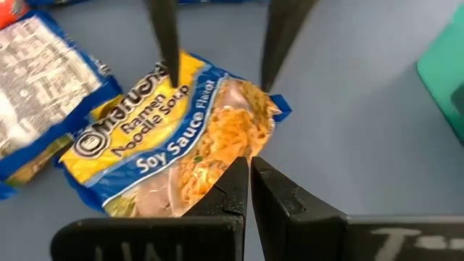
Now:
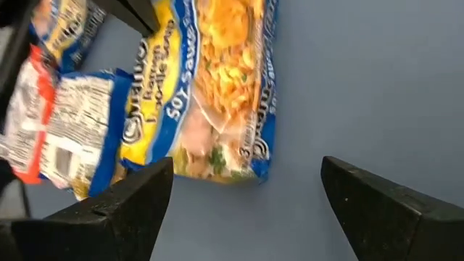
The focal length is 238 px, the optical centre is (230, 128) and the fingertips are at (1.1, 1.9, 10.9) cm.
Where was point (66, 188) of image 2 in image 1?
out of view
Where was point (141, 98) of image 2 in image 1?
[118, 125]
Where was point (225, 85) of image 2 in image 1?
[199, 185]
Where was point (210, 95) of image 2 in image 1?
[184, 181]
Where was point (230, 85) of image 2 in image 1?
[203, 187]
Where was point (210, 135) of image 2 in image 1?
[163, 210]
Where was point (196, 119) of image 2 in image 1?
[160, 187]
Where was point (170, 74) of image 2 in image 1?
[160, 130]
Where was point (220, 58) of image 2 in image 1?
[209, 164]
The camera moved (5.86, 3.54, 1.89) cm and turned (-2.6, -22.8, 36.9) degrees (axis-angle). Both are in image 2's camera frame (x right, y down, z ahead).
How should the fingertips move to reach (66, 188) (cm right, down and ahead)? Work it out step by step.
In image 1: out of view, so can't triangulate
Estimated depth: about 19.2 cm
Right of the camera: about -13.4 cm
Down from the camera: about 4.9 cm
From the fingertips = (right, down, depth) - fingertips = (-13.4, 4.9, 19.2) - (1.1, 1.9, 10.9) = (-14.5, 3.0, 8.3) cm
Between the fingers? no
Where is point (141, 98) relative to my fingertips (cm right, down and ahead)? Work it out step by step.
In image 1: (118, 125)
Lens distortion: small
Corrected for the turn = (118, 125) rotated by (2.6, 22.8, -36.9) degrees = (229, 149)
Parallax in x = 229 - 141 = 88 px
Pixels from centre = 229 - 230 = -1 px
Depth = (focal length * move right - pixels from centre * move ahead) / parallax = (238 * 5.86 - (-1) * 1.89) / 88 = (1394.68 - (-1.89)) / 88 = 1396.57 / 88 = 15.9 cm
Right of the camera = (x - centre x) * depth / focal length = (141 - 230) * 15.9 / 238 = -5.9 cm
Down from the camera = (y - centre y) * depth / focal length = (98 - 128) * 15.9 / 238 = -2.0 cm
From the fingertips = (right, down, depth) - fingertips = (-5.9, -2.0, 15.9) - (1.1, 1.9, 10.9) = (-7.0, -3.9, 5.0) cm
Between the fingers? no
